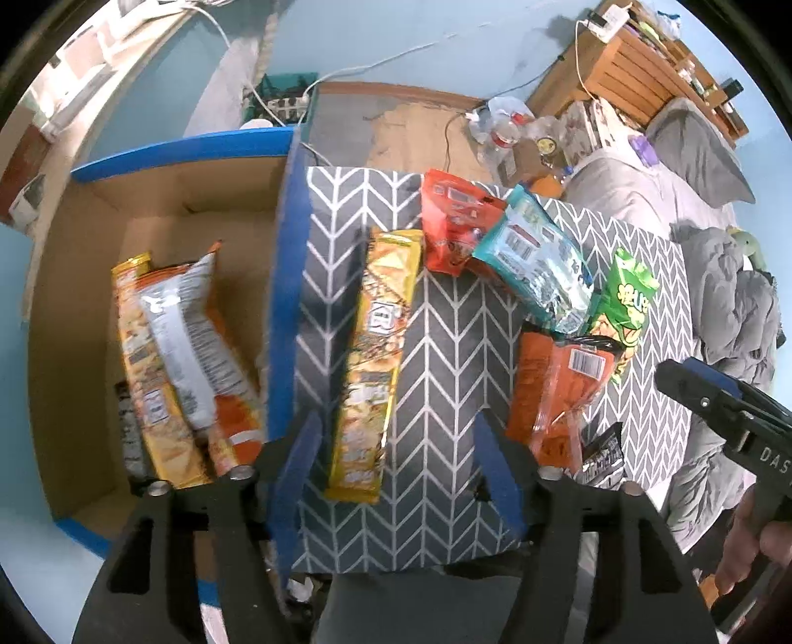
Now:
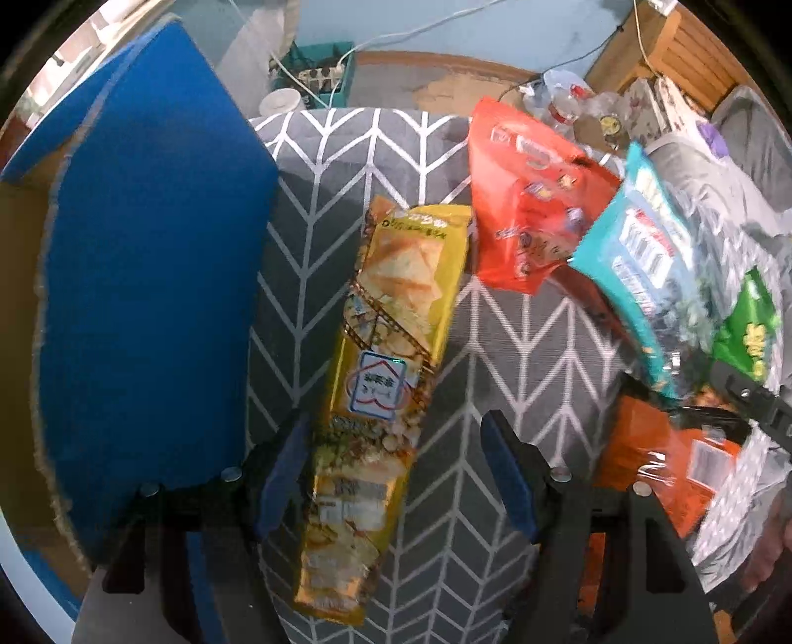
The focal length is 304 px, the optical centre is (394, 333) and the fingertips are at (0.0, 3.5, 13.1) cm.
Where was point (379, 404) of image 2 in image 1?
[382, 327]
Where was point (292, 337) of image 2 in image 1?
[324, 304]
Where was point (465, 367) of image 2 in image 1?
[423, 316]
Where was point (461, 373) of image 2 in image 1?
[421, 320]
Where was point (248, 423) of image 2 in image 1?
[297, 364]
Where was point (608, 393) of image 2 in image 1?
[514, 333]
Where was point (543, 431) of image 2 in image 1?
[473, 354]
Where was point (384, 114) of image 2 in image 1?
[371, 173]
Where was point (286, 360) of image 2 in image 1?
[322, 318]
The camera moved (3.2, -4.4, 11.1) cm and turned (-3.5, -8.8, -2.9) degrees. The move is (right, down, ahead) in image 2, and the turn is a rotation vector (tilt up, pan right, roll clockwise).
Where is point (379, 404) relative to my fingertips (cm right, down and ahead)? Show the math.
Match in image 1: (382, 327)
Lens distortion: small
With the camera's turn undone = (382, 327) rotated by (3.5, 8.8, 2.9) degrees = (430, 309)
Parallax in y = 309 - 404 = -95 px
Pixels from centre = 309 - 333 = -24 px
Depth = (focal length * move down - pixels from centre * move ahead) / parallax = (304 * (-4.4) - (-24) * 11.1) / (-95) = (-1337.6 - (-266.4)) / (-95) = -1071.2 / (-95) = 11.3 cm
Right of the camera = (x - centre x) * depth / focal length = (379 - 394) * 11.3 / 304 = -0.6 cm
Down from the camera = (y - centre y) * depth / focal length = (404 - 333) * 11.3 / 304 = 2.6 cm
Offset = (right, down, depth) - fingertips = (-0.6, 2.6, 11.3) - (0.0, 3.5, 13.1) = (-0.6, -0.9, -1.8) cm
Would closing now pinch that exact spot? maybe
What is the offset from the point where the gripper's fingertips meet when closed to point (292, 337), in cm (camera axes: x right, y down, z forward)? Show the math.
Match in image 1: (324, 304)
Lens distortion: small
With the camera's turn undone = (324, 304) rotated by (3.5, 8.8, 2.9) degrees = (373, 284)
Parallax in x = 373 - 292 = 81 px
Pixels from centre = 373 - 394 = -21 px
Depth = (focal length * move right - pixels from centre * move ahead) / parallax = (304 * 3.2 - (-21) * 11.1) / 81 = (972.8 - (-233.1)) / 81 = 1205.9 / 81 = 14.9 cm
Right of the camera ~ -5.2 cm
Down from the camera ~ 0.2 cm
Offset = (right, down, depth) - fingertips = (-5.2, 0.2, 14.9) - (0.0, 3.5, 13.1) = (-5.2, -3.3, 1.8) cm
Would closing now pinch that exact spot? no
